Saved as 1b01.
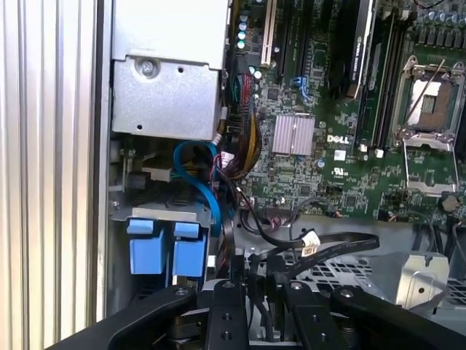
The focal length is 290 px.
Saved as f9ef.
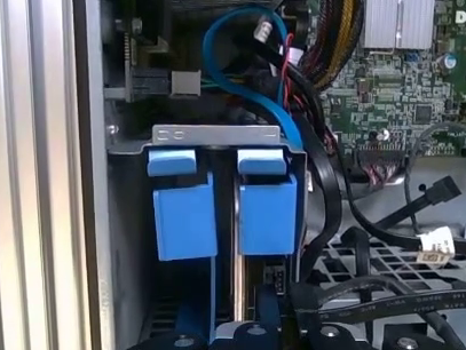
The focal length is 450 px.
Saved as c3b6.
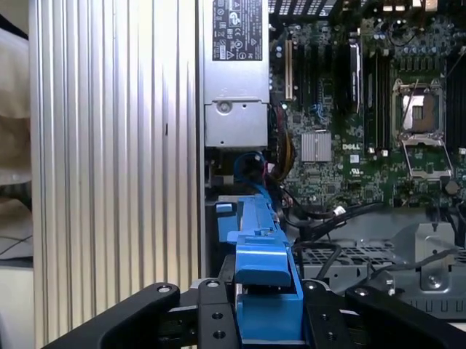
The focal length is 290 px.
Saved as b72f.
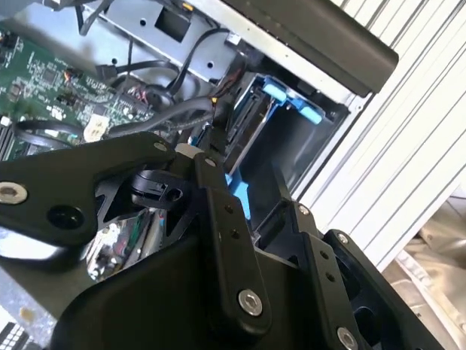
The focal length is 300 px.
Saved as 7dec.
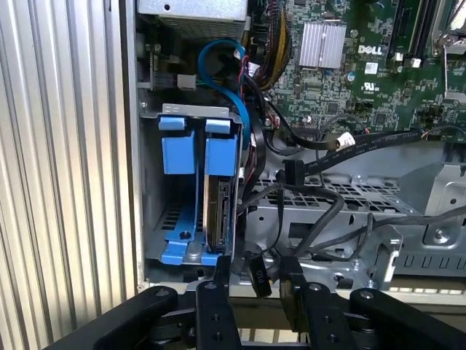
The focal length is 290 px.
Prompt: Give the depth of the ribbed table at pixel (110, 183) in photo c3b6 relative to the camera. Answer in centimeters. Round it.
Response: 45 centimetres

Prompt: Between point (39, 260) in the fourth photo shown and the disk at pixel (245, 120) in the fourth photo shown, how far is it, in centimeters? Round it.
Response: 17 centimetres

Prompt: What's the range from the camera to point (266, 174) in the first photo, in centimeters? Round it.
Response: 33 centimetres

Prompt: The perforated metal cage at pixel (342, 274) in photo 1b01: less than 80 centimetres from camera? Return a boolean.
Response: true

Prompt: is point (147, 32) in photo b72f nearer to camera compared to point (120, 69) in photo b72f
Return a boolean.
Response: true

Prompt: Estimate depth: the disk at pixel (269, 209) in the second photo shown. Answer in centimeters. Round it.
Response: 16 centimetres

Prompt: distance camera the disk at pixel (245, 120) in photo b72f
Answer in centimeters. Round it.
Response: 22 centimetres

